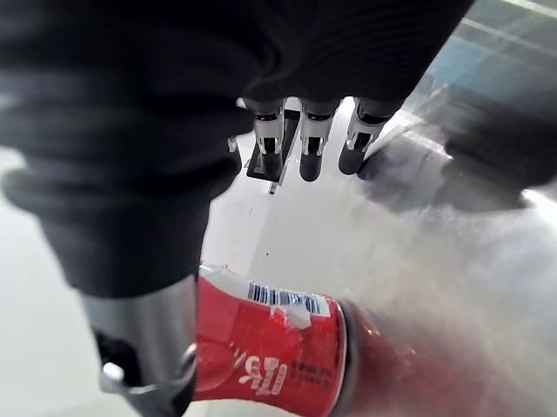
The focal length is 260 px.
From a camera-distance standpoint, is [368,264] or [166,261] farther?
[368,264]

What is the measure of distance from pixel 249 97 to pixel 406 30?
2.19 inches

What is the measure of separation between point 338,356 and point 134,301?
0.113m

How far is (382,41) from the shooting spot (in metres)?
0.069

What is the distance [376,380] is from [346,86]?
0.518ft

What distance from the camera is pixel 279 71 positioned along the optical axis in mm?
74

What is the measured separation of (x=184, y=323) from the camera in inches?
2.75

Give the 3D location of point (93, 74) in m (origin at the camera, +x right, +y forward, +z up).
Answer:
(-0.028, 0.041, 0.023)

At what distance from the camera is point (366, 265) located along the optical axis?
169mm

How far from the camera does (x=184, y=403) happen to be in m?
0.079

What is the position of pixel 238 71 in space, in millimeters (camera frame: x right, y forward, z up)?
(-7, 55, 30)

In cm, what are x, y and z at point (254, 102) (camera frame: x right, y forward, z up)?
(-0.7, 11.8, 5.2)

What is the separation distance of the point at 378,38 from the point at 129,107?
63 mm

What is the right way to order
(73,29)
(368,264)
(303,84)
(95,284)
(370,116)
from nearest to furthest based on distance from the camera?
(73,29) → (95,284) → (303,84) → (370,116) → (368,264)

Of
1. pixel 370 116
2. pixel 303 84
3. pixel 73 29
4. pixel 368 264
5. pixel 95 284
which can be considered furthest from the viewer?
pixel 368 264

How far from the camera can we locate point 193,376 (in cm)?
7.9

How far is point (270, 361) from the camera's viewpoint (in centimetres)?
12.3

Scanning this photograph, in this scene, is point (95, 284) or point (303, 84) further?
point (303, 84)

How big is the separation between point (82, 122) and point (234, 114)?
29 mm

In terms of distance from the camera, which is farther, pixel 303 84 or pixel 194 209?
pixel 303 84

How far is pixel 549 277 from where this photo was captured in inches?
3.97

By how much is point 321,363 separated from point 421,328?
0.202ft

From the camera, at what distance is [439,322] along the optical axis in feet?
0.453
